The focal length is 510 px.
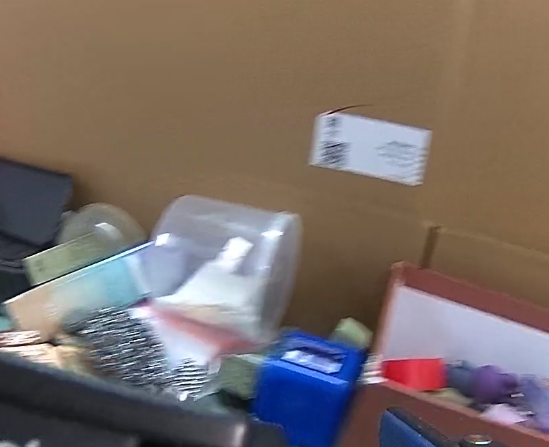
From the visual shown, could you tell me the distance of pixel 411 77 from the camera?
1.117 ft

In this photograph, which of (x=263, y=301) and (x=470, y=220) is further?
(x=470, y=220)

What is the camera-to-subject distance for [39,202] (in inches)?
16.11

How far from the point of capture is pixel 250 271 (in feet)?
1.017

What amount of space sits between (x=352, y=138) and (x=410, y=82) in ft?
0.192

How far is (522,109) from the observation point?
32.6cm

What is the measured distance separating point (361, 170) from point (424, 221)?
0.194 ft

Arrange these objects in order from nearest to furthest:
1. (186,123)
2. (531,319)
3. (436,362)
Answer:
(436,362) → (531,319) → (186,123)

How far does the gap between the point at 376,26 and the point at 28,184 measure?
0.317 m

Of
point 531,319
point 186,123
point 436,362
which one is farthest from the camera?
point 186,123

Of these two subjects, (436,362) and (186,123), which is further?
(186,123)

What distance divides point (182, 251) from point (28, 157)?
214mm

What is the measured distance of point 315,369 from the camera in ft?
0.939

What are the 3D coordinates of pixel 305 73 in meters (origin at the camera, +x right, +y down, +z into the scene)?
(0.023, -0.109, 0.358)

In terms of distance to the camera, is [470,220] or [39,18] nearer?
[470,220]

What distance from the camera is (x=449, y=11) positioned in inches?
12.67

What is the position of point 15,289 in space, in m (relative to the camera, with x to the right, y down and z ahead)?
(-0.197, 0.046, 0.350)

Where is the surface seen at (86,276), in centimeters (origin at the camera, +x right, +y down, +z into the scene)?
(-13.5, 3.6, 34.8)

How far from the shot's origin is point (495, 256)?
0.354m

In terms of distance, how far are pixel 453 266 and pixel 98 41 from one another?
1.099 feet

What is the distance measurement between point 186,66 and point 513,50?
9.53 inches

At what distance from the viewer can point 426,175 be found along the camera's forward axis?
13.94 inches

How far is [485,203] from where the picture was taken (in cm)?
34.8
